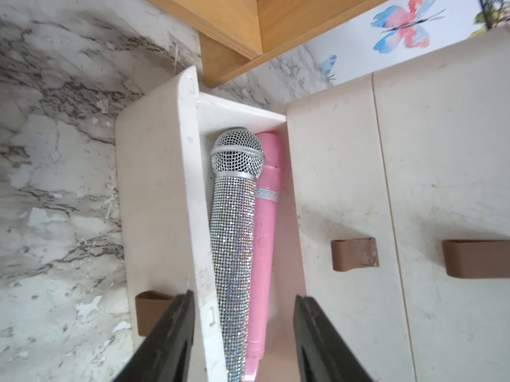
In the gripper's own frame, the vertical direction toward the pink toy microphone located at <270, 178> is down.
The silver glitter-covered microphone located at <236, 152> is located 0.13 m from the end effector's fingertips.
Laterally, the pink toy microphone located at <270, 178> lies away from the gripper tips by 0.03 m to the right.
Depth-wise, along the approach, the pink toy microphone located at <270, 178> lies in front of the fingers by 0.15 m.
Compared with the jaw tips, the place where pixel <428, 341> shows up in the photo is lower.
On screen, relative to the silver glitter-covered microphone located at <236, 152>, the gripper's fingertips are lower.
